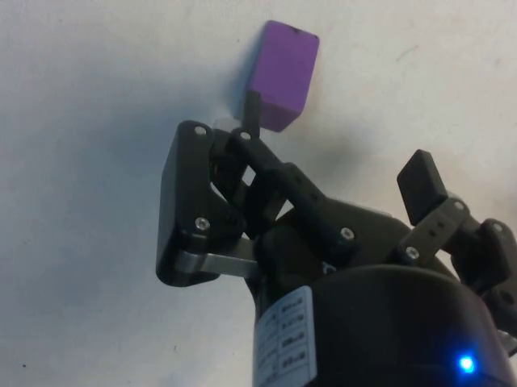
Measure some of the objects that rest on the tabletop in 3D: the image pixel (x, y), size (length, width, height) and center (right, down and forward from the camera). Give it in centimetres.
- purple block: [285, 62], [5.3, 2.9, 3.0], [0.9, -5.7, 25.8] cm

